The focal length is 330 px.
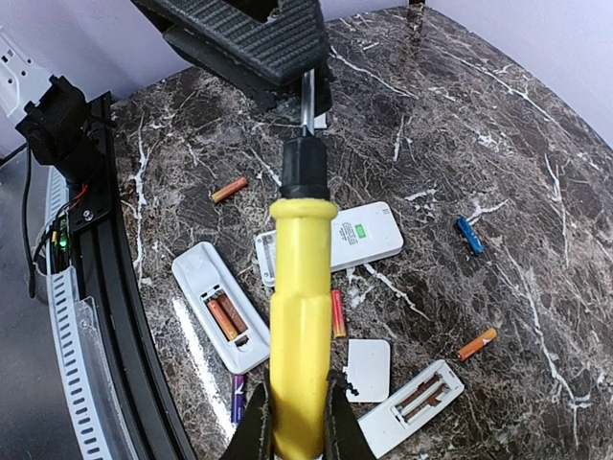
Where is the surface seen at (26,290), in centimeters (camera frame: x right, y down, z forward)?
(-35.3, 7.8, 32.2)

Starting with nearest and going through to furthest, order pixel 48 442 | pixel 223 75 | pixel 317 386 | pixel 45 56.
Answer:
pixel 317 386
pixel 223 75
pixel 48 442
pixel 45 56

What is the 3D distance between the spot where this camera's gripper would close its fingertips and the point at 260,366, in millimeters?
192

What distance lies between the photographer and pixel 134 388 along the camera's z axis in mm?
265

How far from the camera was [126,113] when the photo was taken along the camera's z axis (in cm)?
47.0

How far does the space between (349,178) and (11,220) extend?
0.51 m

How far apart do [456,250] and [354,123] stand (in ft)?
0.67

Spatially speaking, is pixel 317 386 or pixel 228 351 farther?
pixel 228 351

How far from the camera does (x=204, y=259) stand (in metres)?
0.30

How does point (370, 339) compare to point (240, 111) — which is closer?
point (370, 339)

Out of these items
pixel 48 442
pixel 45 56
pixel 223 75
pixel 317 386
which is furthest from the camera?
pixel 45 56

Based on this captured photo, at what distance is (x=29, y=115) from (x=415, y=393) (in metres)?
0.47

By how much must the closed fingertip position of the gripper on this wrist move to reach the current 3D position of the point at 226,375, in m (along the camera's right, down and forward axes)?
(-0.063, 0.077, 0.175)

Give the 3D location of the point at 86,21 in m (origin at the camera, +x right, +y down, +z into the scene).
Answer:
(-0.351, -0.348, 0.391)

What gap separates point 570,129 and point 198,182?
22.01 inches

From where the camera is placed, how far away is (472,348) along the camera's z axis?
0.25 m

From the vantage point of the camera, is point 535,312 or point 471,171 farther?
point 471,171

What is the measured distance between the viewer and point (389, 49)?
49.0 cm

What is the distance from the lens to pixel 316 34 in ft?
0.22

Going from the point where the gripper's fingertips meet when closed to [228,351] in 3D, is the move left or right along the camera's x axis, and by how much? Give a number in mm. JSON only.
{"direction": "left", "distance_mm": 59}

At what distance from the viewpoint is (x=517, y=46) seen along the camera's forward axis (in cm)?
46.8

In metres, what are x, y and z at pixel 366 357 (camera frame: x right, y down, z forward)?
(0.058, 0.106, 0.257)

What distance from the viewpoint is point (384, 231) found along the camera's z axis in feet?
1.00

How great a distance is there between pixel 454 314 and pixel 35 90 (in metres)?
0.49

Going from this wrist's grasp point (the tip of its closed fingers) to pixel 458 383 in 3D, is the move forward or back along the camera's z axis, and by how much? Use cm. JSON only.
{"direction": "forward", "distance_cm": 13.5}

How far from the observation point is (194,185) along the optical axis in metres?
0.38

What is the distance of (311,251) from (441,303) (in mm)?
246
